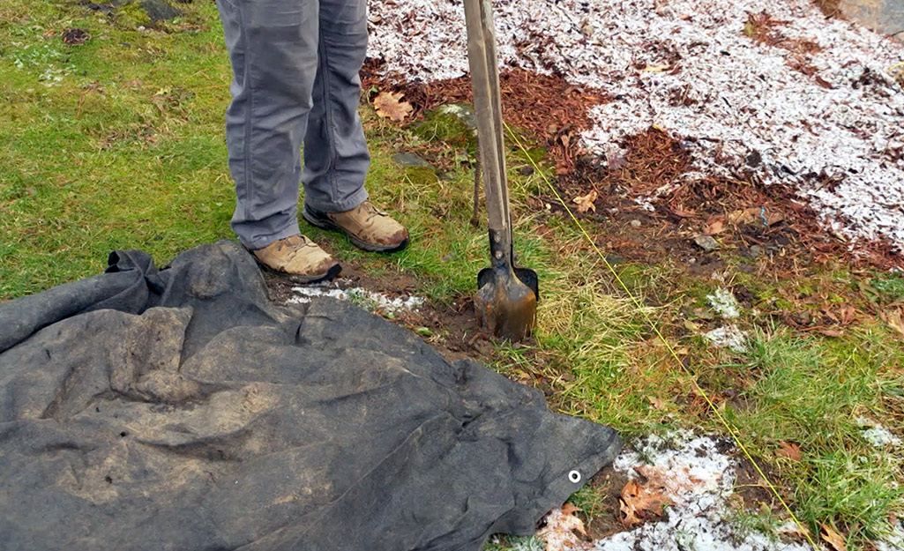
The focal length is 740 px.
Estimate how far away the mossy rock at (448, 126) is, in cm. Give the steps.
Endpoints: (413, 129), (475, 129)
Real span: about 36.8 cm
Span in pixels = 475 - 413 = 62 px
Distance = focal length * real span / span in pixels = 740 * 36.8 / 62 = 439.2 cm
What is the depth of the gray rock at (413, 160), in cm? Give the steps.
Endpoints: (393, 155), (433, 167)
Real span: about 23.7 cm
Span in pixels = sqrt((433 - 393)^2 + (167 - 155)^2) = 42 px
Distance = focal length * real span / span in pixels = 740 * 23.7 / 42 = 417.6 cm
